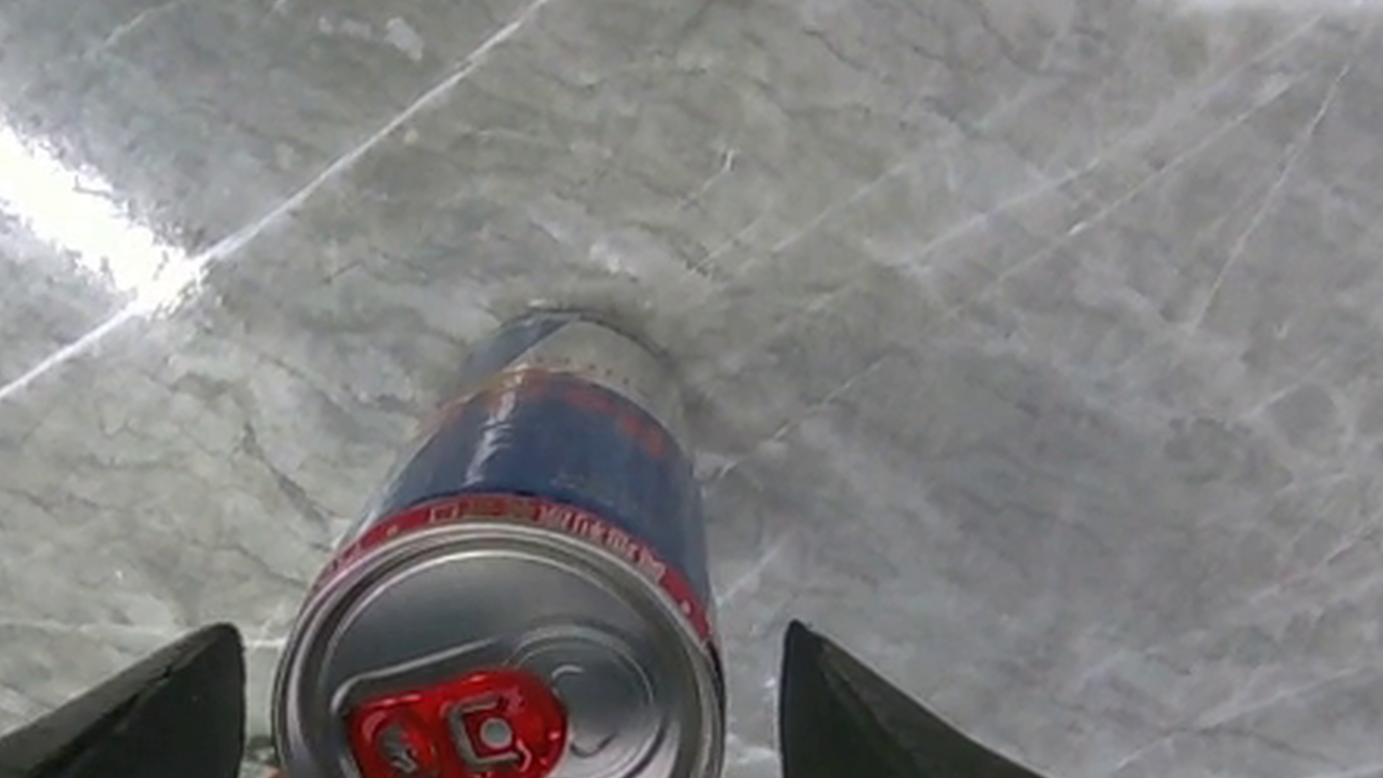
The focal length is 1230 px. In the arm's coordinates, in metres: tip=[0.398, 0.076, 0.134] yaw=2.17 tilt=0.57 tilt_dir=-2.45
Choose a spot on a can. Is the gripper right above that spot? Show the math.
Can: pixel (501, 698)
Going straight down, the gripper lands at: (503, 654)
Gap right in the image ≈ 0.002 m
Gap up in the image ≈ 0.001 m
Image right, in the arm's axes = (cos(yaw), sin(yaw)) = (cos(2.17), sin(2.17)) = (-0.564, 0.826)
Image up, in the arm's axes = (-sin(yaw), cos(yaw)) = (-0.826, -0.564)
Move = gap right × image right + gap up × image up = 0.002 × (-0.564, 0.826) + 0.001 × (-0.826, -0.564) = (-0.002, 0.001) m
New position = tip + move = (0.398, 0.076) + (-0.002, 0.001) = (0.396, 0.077) m
Length of the move = √((-0.002)² + 0.001²) = 0.002 m
Lined up (within 0.02 m)? 0.002 < 0.02, so yes
